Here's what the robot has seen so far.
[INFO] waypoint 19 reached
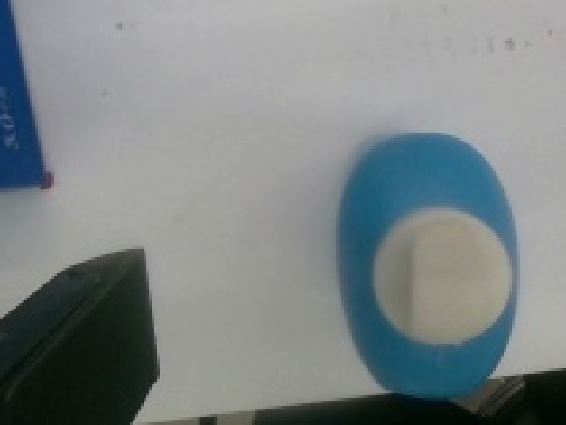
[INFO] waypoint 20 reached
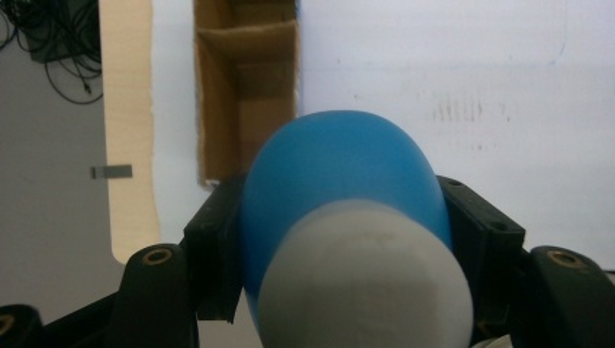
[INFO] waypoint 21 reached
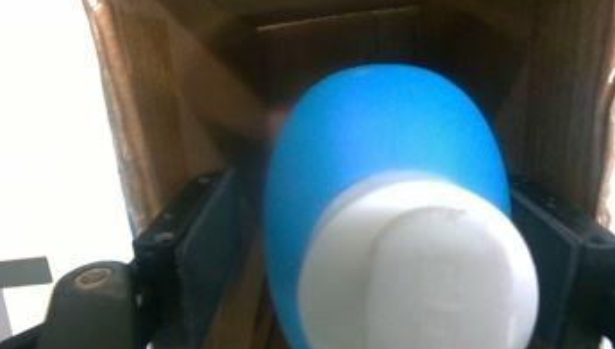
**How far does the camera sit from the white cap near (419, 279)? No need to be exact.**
55 mm

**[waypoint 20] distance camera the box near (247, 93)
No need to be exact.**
449 mm

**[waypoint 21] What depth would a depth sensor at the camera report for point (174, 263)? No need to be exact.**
69 mm

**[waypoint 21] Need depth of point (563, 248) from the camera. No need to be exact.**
69 mm

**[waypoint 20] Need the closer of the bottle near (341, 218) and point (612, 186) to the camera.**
the bottle near (341, 218)

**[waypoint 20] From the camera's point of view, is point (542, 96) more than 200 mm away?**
yes

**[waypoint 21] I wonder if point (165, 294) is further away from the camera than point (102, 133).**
no

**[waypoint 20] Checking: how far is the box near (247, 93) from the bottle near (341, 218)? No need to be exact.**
416 mm

